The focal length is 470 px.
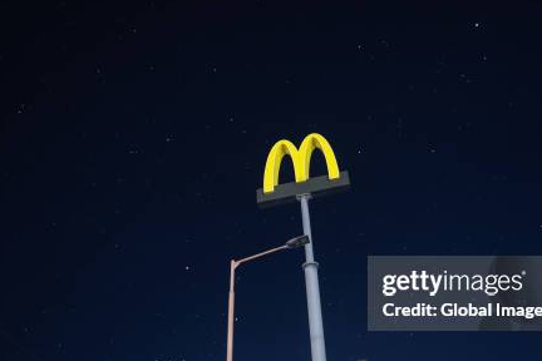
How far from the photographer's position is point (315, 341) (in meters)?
7.09

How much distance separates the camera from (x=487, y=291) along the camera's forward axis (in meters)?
15.5

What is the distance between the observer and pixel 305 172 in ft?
29.9

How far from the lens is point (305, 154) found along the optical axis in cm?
934

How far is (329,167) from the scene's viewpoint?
891cm

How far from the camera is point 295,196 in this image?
8580mm

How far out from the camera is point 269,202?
28.9ft

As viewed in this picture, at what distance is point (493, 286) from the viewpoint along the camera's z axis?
49.6 feet
